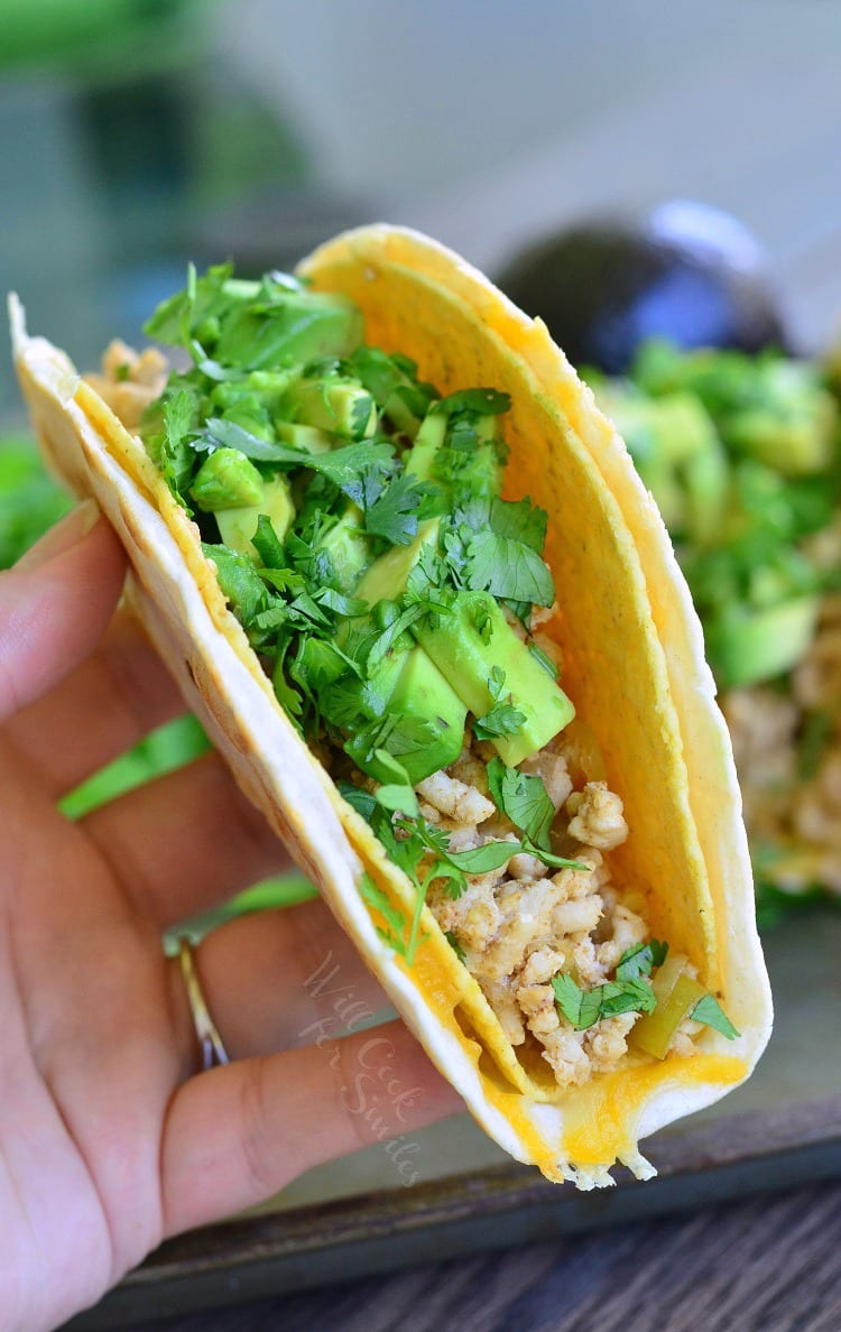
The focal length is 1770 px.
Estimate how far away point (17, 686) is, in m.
0.270
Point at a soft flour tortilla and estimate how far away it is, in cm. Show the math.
Position in the image: (606, 686)
Endpoints: (305, 267), (685, 1112)
Size in the image = √((685 - 305)² + (1112 - 267)²) = 927 px
Actual size ≈ 12.8 cm
Depth = focal length × actual size / size in the image = 1770 × 12.8 / 927 = 24.4 cm
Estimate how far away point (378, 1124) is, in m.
0.270
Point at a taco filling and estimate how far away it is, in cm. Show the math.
Position in the image: (416, 653)
Endpoints: (210, 274), (636, 1060)
Size in the image = √((636 - 210)² + (1060 - 274)²) = 894 px
Actual size ≈ 12.6 cm
Depth = focal length × actual size / size in the image = 1770 × 12.6 / 894 = 24.9 cm
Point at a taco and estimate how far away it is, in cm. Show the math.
Position in the image: (445, 673)
Endpoints: (219, 267), (685, 1112)
Size in the image = √((685 - 219)² + (1112 - 267)²) = 965 px
Actual size ≈ 13.5 cm
Depth = focal length × actual size / size in the image = 1770 × 13.5 / 965 = 24.8 cm
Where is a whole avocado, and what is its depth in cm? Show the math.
Position in the image: (648, 287)
Endpoints: (499, 284), (770, 289)
Size in the image = √((770 - 499)² + (289 - 284)²) = 271 px
Actual size ≈ 7.2 cm
Depth = focal length × actual size / size in the image = 1770 × 7.2 / 271 = 47.0 cm
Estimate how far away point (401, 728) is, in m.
0.240
